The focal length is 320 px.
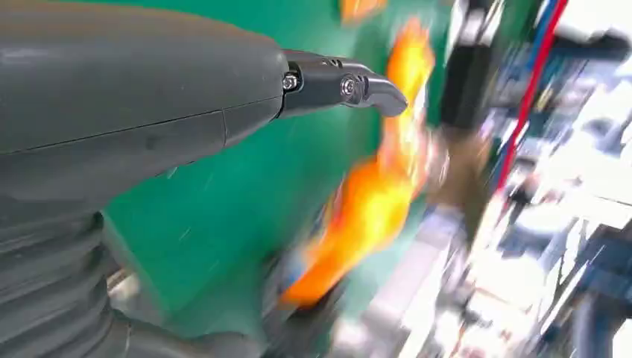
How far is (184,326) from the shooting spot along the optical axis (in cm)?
36.3

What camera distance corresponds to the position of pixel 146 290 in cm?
30.5

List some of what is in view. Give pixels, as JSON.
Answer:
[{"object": "blurred orange bottle", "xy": [364, 209]}]

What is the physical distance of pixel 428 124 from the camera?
2.829 ft
